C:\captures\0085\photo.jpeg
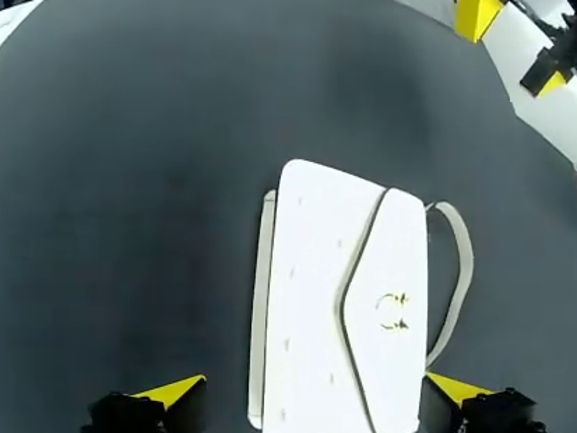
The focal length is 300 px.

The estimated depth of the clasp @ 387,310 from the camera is 18 centimeters.
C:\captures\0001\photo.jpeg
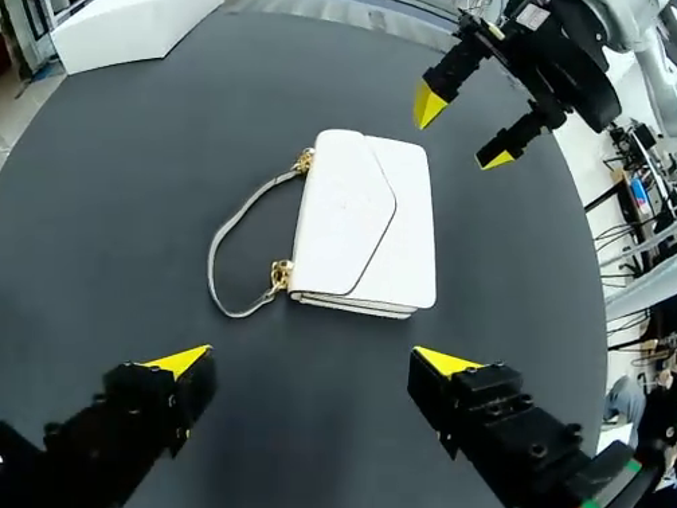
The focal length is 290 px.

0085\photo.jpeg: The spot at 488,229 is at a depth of 32 centimeters.
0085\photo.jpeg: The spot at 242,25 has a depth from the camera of 33 centimeters.
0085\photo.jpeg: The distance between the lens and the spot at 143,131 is 25 centimeters.
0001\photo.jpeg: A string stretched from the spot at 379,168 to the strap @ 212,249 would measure 20 centimeters.
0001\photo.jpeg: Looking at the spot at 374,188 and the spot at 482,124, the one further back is the spot at 482,124.
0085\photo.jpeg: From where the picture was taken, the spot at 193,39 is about 31 centimeters away.
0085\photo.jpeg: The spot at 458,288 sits 27 centimeters from the camera.
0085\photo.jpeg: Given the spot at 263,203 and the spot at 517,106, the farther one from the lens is the spot at 517,106.
